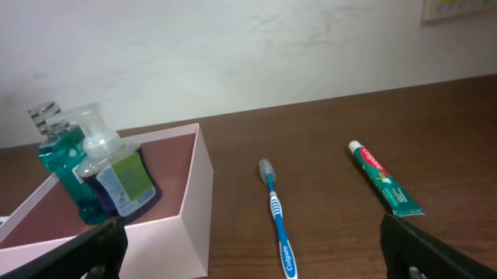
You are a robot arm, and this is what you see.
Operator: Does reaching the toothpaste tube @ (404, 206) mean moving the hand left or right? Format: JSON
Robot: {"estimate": "right"}
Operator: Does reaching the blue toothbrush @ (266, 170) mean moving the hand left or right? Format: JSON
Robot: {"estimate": "right"}
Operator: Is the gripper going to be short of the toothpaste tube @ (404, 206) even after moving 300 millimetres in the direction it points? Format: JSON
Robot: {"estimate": false}
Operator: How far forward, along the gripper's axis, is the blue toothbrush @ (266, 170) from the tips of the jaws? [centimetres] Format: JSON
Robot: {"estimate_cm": 25}
